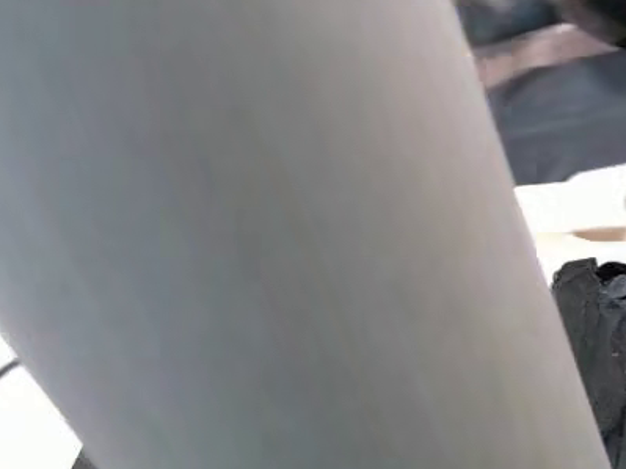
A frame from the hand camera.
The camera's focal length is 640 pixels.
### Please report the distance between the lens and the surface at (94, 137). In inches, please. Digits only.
1.7

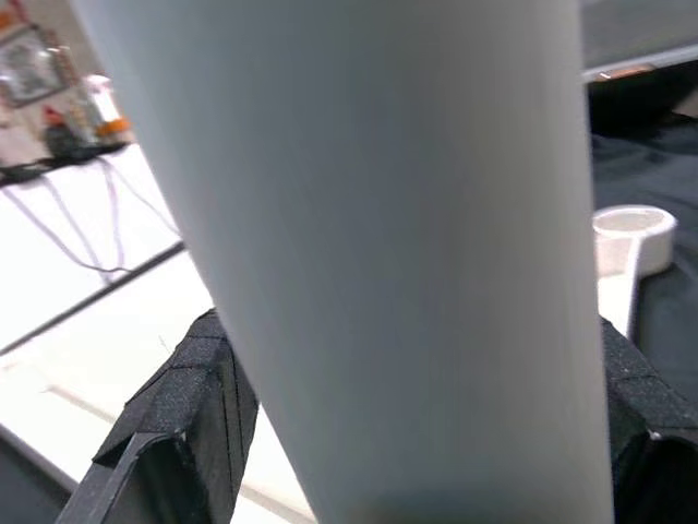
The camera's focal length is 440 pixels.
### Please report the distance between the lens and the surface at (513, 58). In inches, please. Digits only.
1.5

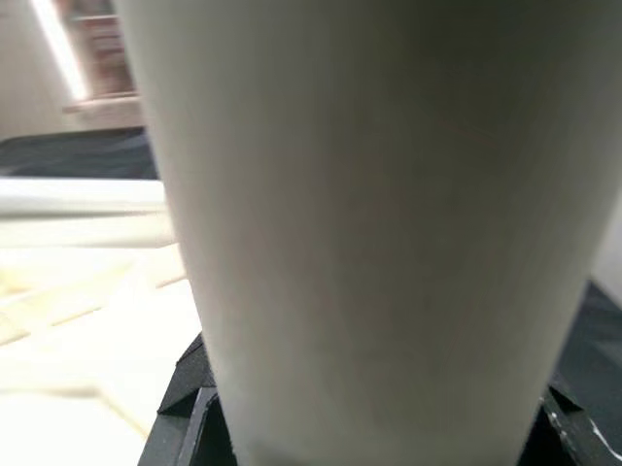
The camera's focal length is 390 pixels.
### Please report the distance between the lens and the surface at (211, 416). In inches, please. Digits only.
2.5

